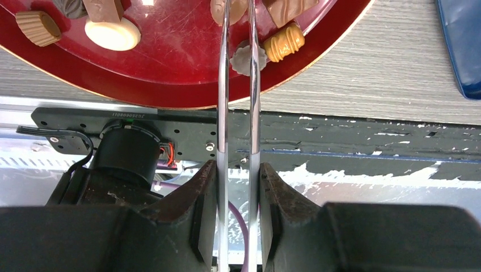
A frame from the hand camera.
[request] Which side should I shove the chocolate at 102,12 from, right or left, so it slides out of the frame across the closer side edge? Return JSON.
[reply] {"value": "right"}
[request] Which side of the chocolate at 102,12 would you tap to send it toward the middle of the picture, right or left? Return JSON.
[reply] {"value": "left"}
